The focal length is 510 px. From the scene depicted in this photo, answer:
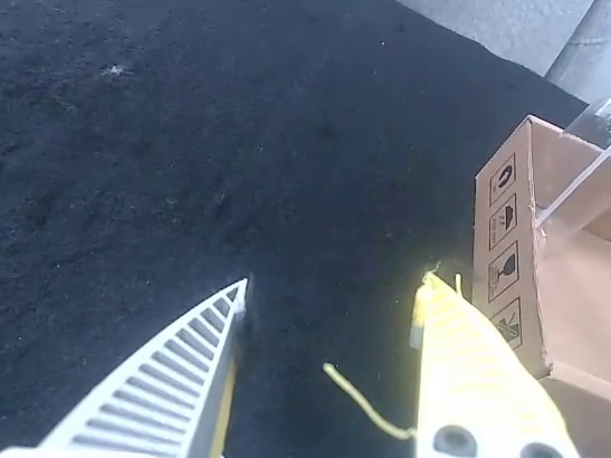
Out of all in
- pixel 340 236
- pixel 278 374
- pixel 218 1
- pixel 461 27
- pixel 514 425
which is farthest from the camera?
pixel 461 27

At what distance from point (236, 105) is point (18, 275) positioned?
0.510ft

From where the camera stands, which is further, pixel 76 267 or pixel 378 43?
pixel 378 43

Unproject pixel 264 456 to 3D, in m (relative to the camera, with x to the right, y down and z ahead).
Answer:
(-0.015, 0.084, 0.192)

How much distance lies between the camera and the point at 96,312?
20.6 cm

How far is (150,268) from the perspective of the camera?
22.4cm

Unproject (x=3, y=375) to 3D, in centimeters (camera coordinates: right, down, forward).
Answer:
(-10.6, 5.2, 18.2)

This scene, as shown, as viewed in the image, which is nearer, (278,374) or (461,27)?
(278,374)

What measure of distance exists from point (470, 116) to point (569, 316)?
0.166 m

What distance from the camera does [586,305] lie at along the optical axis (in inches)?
11.45

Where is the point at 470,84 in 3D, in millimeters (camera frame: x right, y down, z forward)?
(135, -118, 411)

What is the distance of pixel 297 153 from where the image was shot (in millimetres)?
297

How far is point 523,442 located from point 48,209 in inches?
8.33

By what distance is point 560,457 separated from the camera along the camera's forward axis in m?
0.077

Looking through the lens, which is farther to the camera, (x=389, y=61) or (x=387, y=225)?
(x=389, y=61)

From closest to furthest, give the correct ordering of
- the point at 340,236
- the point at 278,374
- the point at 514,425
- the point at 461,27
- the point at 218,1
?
the point at 514,425, the point at 278,374, the point at 340,236, the point at 218,1, the point at 461,27

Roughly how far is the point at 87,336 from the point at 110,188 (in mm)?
76

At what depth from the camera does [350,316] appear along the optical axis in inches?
9.45

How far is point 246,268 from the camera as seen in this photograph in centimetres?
23.9

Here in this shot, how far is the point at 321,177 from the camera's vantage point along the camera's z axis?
0.291 metres

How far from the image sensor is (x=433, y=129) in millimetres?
352

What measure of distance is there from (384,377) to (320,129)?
0.159 m

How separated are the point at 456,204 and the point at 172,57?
0.650ft
